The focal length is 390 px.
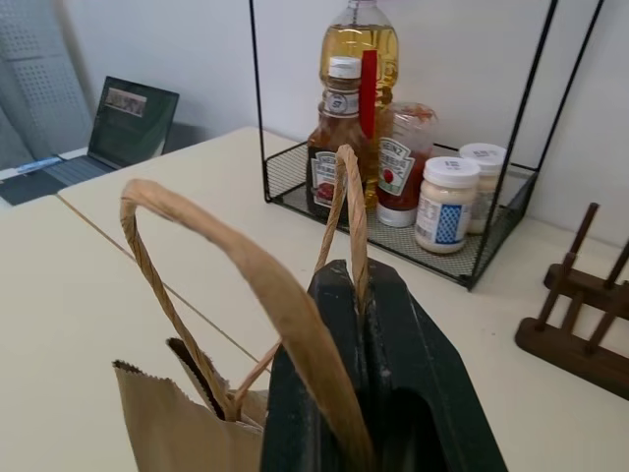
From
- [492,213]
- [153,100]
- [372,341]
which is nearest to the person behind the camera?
[372,341]

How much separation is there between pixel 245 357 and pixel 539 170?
0.406 meters

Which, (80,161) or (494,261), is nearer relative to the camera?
(494,261)

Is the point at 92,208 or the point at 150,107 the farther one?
the point at 150,107

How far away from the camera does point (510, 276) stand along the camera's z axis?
404 millimetres

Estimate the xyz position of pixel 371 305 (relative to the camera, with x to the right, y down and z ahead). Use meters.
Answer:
(0.011, 0.013, 0.071)

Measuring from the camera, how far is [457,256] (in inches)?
17.01

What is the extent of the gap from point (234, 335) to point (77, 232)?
0.959ft

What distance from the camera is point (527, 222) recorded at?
0.488 metres

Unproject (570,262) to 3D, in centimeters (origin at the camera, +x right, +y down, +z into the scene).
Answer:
(22.8, 2.3, 33.5)

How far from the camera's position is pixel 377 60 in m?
0.418

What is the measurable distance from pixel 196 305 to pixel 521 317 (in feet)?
1.012

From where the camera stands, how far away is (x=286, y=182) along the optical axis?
0.582 m

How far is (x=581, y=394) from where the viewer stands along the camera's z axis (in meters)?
0.291

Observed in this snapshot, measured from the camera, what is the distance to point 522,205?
48.8 centimetres

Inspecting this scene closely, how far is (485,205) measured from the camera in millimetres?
434

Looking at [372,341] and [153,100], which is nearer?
[372,341]

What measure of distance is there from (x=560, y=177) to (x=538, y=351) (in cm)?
24.1

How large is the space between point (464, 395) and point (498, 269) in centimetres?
39.6

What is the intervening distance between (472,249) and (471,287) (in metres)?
0.074

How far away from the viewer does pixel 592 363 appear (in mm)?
296

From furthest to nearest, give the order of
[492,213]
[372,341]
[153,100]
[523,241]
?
[153,100] → [523,241] → [492,213] → [372,341]

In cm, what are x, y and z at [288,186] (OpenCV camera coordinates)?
(-3.2, -7.4, 57.7)
